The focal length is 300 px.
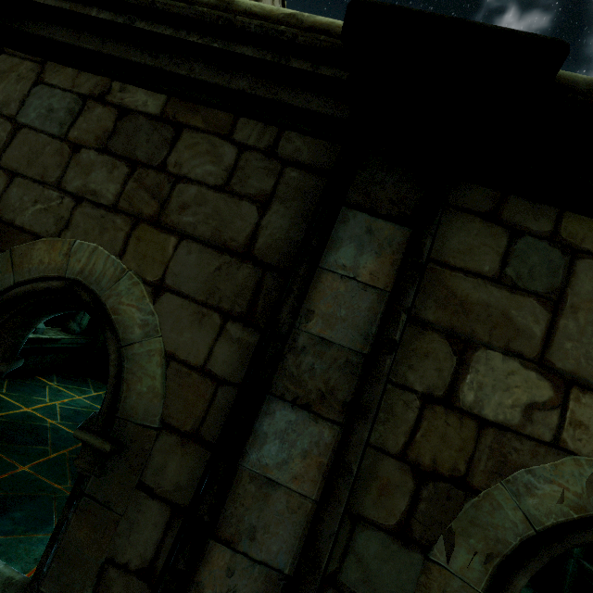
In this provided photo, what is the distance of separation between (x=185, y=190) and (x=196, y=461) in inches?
53.4

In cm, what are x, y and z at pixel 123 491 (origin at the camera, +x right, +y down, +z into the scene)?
(-80, 90, 137)

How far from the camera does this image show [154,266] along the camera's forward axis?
1.54 meters

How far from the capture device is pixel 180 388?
1.43 m

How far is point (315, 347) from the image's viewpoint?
125 centimetres

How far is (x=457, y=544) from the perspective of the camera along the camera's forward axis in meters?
1.21

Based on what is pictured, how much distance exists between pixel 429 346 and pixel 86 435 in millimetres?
1632

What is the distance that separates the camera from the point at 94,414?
60.9 inches

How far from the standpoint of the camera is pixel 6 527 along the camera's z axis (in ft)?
10.0

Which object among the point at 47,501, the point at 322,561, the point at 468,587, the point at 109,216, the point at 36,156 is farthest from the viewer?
the point at 47,501

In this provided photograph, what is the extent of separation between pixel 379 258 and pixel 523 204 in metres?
0.77

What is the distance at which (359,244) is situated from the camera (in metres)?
1.30

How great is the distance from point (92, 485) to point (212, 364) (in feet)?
2.57

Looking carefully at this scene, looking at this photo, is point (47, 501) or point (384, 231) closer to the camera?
point (384, 231)

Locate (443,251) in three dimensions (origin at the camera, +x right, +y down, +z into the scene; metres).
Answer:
(0.69, -0.21, 1.40)

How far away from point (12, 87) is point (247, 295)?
2001 mm

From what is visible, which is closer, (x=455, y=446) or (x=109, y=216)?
(x=455, y=446)

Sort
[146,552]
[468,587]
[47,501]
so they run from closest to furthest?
1. [468,587]
2. [146,552]
3. [47,501]

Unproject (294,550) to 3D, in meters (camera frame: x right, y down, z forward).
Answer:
(-0.01, 0.98, 1.14)

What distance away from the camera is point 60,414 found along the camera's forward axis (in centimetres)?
538

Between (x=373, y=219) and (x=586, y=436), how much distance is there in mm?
1266

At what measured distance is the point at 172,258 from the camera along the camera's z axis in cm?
153

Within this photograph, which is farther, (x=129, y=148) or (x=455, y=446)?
(x=129, y=148)
